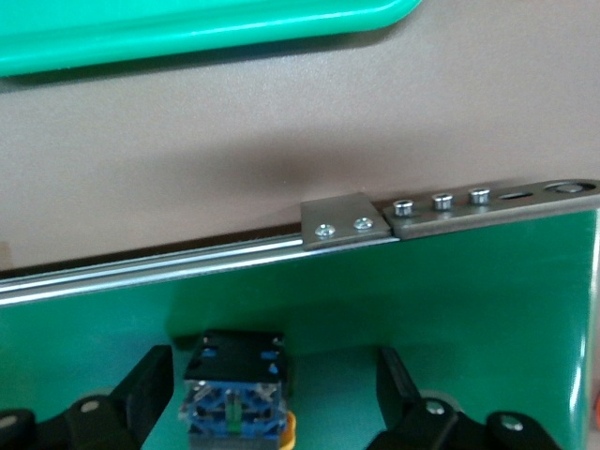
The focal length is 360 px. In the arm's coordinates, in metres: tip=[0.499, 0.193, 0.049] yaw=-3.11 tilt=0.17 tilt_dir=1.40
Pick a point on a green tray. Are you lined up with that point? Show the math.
Green tray: pixel (61, 33)
Where the gripper would land: (278, 358)
Error right in the picture: about -0.099 m
Error up in the picture: about 0.144 m
Picture right, in the arm's axes = (cos(yaw), sin(yaw)) = (cos(-3.11), sin(-3.11)) = (-1.000, -0.032)
Picture up, in the arm's axes = (-sin(yaw), cos(yaw)) = (0.032, -1.000)
Move = error right * picture right + error up * picture up = -0.099 * (-1.000, -0.032) + 0.144 * (0.032, -1.000) = (0.104, -0.141) m
Target = tip + move = (0.499, 0.193) + (0.104, -0.141) = (0.603, 0.052) m
Length of the move = sqrt(0.104^2 + (-0.141)^2) = 0.175 m
Lined up (within 0.02 m)? 0.175 >= 0.02, so no
